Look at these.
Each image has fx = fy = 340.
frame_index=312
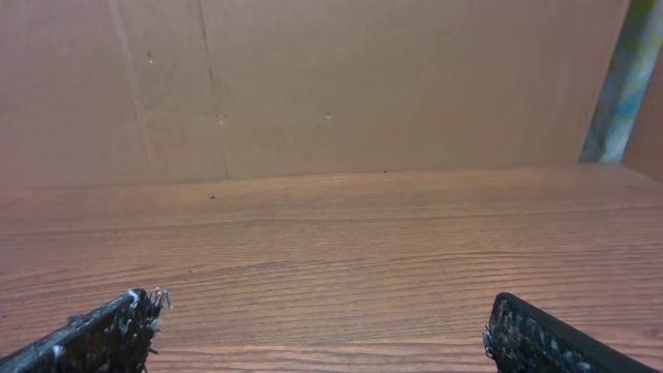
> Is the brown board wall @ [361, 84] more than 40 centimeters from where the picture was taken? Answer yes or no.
yes
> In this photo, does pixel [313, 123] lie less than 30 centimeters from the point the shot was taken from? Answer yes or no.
no
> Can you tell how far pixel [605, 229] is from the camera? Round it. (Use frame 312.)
44 centimeters
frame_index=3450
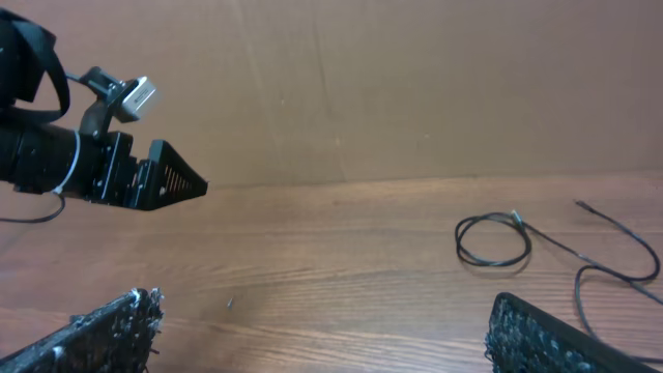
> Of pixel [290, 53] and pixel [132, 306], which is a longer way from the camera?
pixel [290, 53]
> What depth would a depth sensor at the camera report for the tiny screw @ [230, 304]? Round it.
61 centimeters
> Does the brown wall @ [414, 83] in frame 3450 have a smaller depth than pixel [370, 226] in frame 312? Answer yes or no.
no
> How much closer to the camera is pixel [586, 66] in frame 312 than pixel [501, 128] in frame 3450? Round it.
11 centimeters
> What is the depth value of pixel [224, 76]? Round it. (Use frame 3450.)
71 centimeters
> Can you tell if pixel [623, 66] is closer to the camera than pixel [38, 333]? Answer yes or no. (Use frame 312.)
no
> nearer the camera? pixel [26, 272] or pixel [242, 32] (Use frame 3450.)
pixel [242, 32]
